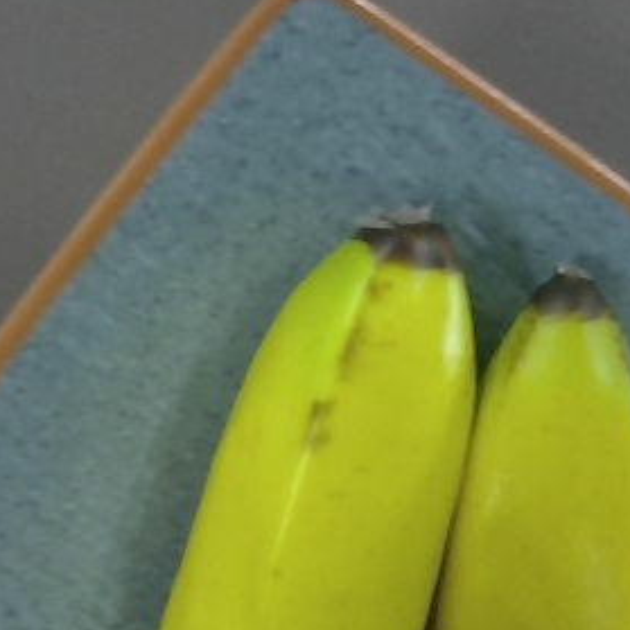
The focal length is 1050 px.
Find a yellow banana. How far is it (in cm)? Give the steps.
Pixel: (303, 590)
Opposite edges: (192, 528), (434, 584)
Apparent size = sqrt((434 - 192)^2 + (584 - 528)^2) = 248 px
Real size ≈ 3.8 cm
Depth = focal length * real size / apparent size = 1050 * 3.8 / 248 = 16.1 cm
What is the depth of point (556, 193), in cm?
17.4
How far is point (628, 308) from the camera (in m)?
0.181
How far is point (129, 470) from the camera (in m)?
0.178
